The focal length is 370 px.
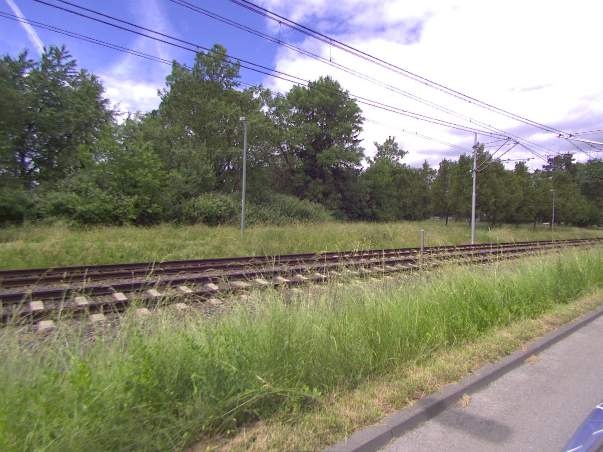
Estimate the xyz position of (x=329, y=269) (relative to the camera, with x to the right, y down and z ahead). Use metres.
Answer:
(0.84, 1.27, 11.18)

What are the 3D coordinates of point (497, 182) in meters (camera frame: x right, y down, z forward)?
(23.42, -5.05, 44.20)

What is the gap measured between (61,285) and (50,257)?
5.74m

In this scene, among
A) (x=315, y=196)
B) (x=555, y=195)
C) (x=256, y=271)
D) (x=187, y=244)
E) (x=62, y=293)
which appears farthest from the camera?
(x=555, y=195)

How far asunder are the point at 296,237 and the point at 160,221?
874 cm

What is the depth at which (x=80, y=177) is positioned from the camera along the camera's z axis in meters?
22.2

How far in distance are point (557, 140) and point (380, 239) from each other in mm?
13198

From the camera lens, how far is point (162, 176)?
77.6ft

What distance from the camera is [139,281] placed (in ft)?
28.4

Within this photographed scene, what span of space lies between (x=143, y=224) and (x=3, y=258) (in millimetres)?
11802

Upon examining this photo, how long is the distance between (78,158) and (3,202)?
4.34 metres

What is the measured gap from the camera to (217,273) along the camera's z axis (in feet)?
33.1

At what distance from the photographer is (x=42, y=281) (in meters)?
8.23

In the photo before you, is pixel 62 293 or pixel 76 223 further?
pixel 76 223

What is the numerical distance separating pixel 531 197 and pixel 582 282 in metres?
51.5

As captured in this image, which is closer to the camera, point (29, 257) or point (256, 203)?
point (29, 257)

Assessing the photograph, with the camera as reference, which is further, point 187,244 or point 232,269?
point 187,244

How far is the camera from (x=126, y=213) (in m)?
21.0

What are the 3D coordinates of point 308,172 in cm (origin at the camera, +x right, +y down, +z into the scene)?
(76, -593, 4290)

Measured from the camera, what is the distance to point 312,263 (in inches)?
502

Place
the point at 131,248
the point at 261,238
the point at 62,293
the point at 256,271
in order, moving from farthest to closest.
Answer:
1. the point at 261,238
2. the point at 131,248
3. the point at 256,271
4. the point at 62,293

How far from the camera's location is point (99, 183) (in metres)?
22.0

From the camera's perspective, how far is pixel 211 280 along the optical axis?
8.80 metres
